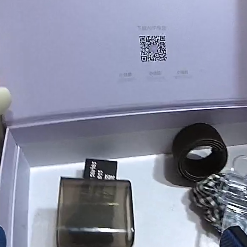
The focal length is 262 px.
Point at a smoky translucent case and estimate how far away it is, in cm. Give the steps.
Pixel: (94, 214)
Endpoints: (57, 215), (133, 214)
Size in pixels = √((133 - 57)² + (215 - 214)²) = 76 px
Real size ≈ 4.4 cm
Distance = focal length × real size / size in pixels = 262 × 4.4 / 76 = 15.2 cm
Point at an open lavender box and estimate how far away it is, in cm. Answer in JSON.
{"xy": [10, 203], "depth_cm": 16.4}
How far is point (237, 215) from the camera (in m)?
0.169
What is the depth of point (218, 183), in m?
0.181
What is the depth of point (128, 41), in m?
0.170
